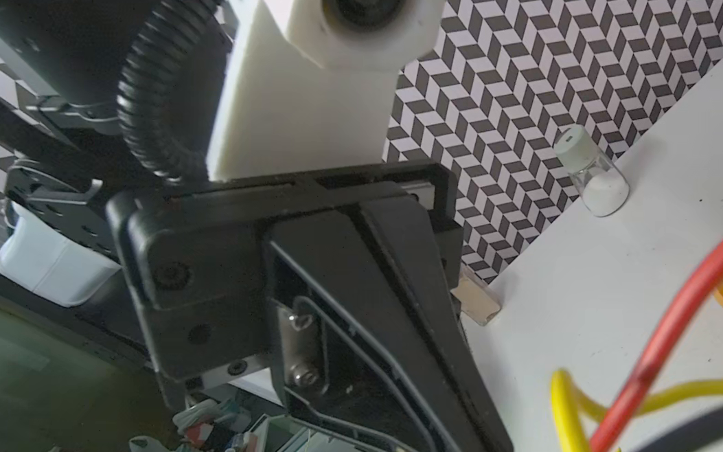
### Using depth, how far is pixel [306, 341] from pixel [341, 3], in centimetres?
~8.2 centimetres

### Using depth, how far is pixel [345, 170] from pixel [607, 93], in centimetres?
~66.0 centimetres

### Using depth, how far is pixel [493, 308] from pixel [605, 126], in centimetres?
~33.0 centimetres

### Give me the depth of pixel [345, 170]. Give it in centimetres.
I'd estimate 15.1 centimetres.

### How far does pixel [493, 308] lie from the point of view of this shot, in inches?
Estimated at 26.5 inches.

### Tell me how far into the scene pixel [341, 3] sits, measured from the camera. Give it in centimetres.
Somewhere near 10.8 centimetres.

